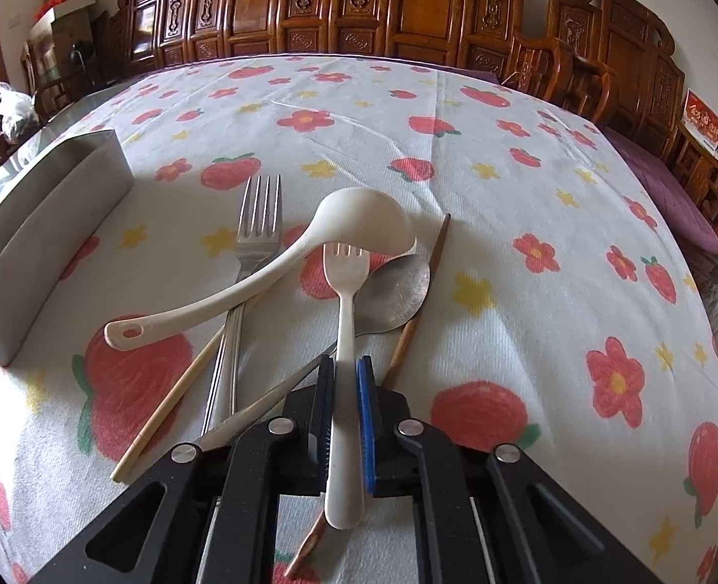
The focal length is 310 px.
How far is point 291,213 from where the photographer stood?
0.19m

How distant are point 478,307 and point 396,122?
0.710ft

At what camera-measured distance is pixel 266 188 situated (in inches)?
7.71

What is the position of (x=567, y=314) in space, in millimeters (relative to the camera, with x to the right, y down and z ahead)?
(122, 13, 153)

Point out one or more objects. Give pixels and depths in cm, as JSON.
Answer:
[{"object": "strawberry-print tablecloth", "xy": [499, 200], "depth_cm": 21.0}, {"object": "brown chopstick", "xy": [440, 244], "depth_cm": 17.8}, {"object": "white plastic fork", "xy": [345, 302], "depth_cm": 14.3}, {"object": "white ladle", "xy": [293, 256], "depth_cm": 14.6}, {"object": "metal spoon", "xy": [397, 292], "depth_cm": 14.7}, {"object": "metal fork", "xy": [258, 230], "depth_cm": 17.4}]

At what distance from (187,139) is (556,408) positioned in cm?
36.6

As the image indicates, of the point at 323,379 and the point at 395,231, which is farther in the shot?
the point at 395,231

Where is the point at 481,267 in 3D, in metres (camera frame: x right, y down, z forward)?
(0.070, -0.014, 0.170)

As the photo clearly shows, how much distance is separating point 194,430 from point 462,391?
117mm

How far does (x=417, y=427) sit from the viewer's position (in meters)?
0.08

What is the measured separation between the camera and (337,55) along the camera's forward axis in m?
0.88

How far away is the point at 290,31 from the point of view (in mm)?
891

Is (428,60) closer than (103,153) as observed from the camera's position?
No

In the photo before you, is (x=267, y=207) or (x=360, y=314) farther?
(x=267, y=207)

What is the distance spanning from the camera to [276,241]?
170mm

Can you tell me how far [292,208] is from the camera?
191 mm

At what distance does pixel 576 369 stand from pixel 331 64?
21.17 inches

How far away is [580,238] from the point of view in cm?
19.5
